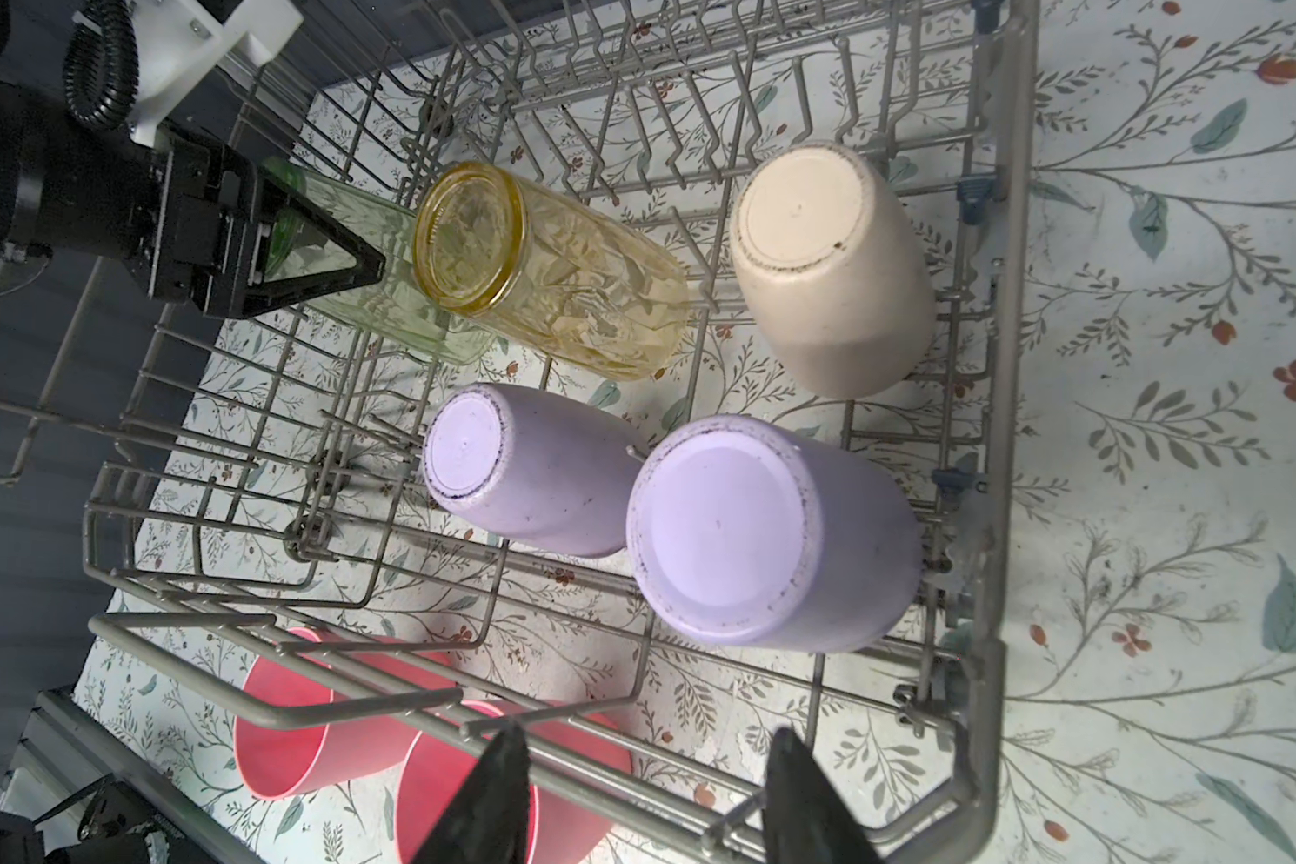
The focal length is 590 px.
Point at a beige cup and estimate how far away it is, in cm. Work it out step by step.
Pixel: (829, 257)
Endpoints: (753, 314), (911, 230)
Span in the image = √((911 - 753)² + (314 - 230)²) = 179 px
True span ≈ 6.4 cm
Depth = focal length × true span / span in the image = 590 × 6.4 / 179 = 21.1 cm
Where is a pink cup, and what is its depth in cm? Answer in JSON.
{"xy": [568, 831], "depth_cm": 26.3}
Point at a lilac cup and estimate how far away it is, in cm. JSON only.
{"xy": [771, 526], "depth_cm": 15.7}
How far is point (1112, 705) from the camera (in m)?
0.243
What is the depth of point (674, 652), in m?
0.333
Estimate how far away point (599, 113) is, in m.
0.501
